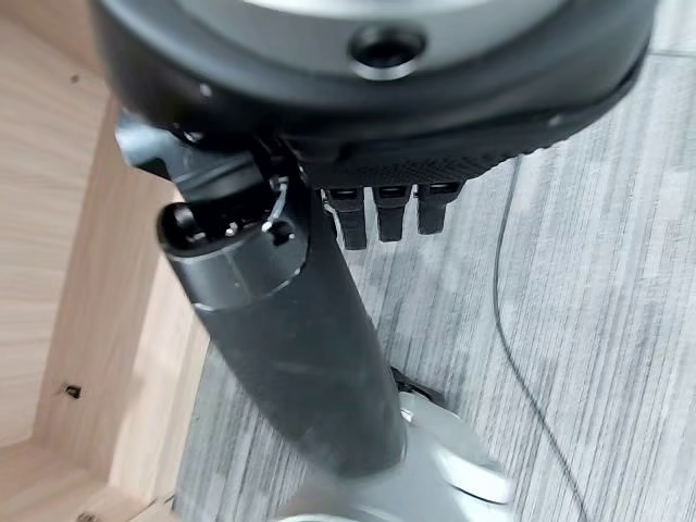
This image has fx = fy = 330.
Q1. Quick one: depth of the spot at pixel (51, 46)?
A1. 47.2cm

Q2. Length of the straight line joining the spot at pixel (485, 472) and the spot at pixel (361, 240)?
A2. 21.9cm

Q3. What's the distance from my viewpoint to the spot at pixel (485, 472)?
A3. 25.1cm

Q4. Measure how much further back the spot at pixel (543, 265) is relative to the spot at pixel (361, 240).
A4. 31.9cm

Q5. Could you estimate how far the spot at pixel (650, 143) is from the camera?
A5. 45.2cm

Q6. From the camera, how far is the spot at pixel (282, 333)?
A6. 8.4cm

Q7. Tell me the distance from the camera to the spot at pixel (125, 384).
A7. 55.9cm

